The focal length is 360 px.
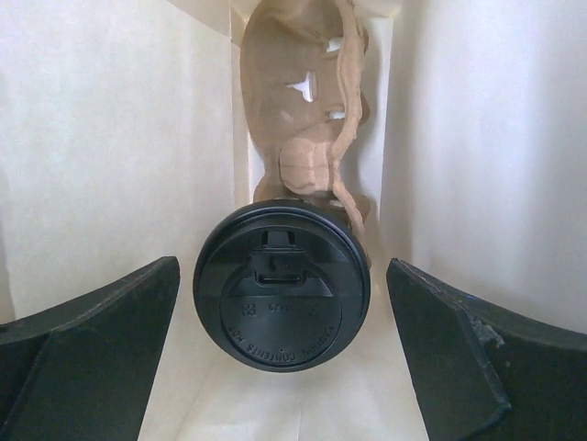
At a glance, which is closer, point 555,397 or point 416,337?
point 555,397

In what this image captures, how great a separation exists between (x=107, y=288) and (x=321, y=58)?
0.22 metres

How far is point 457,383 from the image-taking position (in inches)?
3.57

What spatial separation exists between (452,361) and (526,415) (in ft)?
0.09

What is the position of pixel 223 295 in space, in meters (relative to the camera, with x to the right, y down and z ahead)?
(-0.031, 0.035, 0.177)

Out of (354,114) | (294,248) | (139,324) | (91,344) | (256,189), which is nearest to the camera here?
(91,344)

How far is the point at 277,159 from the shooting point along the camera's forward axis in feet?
0.86

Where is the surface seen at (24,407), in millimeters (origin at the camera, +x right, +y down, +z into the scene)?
(-47, 33, 64)

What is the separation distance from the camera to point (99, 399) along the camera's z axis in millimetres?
88

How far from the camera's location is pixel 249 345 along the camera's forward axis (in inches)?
7.22

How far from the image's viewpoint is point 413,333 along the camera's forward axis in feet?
0.40

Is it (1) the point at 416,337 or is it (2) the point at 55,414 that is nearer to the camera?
(2) the point at 55,414

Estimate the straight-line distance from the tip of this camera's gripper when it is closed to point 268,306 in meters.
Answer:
0.04

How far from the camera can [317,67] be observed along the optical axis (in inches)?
10.22

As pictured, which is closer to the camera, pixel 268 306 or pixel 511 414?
pixel 511 414

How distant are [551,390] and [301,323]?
0.13 meters

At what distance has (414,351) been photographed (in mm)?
120

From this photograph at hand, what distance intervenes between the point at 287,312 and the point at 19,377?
0.411ft

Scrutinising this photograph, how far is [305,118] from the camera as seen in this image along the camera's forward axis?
263mm

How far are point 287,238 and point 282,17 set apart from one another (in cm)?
15.4

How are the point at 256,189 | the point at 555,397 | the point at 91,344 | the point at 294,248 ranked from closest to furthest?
the point at 555,397 → the point at 91,344 → the point at 294,248 → the point at 256,189

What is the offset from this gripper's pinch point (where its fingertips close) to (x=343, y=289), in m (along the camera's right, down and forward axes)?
(0.029, 0.014, 0.023)

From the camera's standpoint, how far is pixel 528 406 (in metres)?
0.07

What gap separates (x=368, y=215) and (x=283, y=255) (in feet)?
0.44

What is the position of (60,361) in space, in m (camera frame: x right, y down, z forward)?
(-0.046, 0.028, 0.072)

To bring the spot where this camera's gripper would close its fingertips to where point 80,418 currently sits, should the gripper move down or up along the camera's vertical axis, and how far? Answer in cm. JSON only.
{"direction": "down", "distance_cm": 2.6}

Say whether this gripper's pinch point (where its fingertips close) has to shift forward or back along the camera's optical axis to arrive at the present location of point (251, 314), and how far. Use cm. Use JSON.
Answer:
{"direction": "forward", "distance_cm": 2.9}
